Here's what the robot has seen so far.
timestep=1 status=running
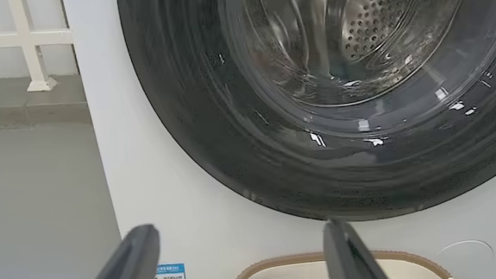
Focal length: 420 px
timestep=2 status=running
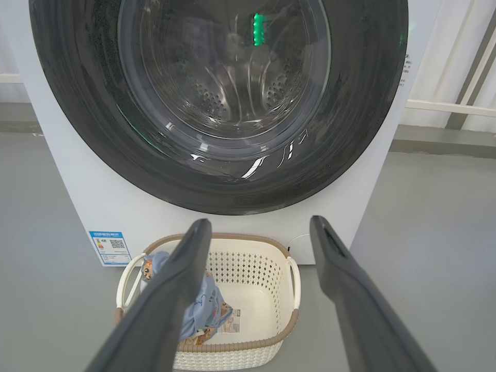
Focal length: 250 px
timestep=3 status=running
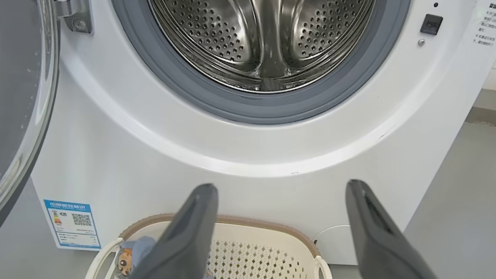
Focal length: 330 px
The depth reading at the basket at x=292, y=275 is 20.5 inches.
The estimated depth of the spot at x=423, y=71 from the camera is 15.5 inches.
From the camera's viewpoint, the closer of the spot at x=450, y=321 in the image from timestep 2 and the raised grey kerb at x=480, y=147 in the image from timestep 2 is the spot at x=450, y=321 in the image from timestep 2.
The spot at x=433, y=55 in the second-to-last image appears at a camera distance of 41.0 inches.
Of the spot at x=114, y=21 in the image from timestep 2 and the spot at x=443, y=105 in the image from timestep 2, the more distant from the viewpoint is the spot at x=443, y=105 in the image from timestep 2.
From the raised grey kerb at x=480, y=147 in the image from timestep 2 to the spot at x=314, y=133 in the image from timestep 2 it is 50.2 inches.
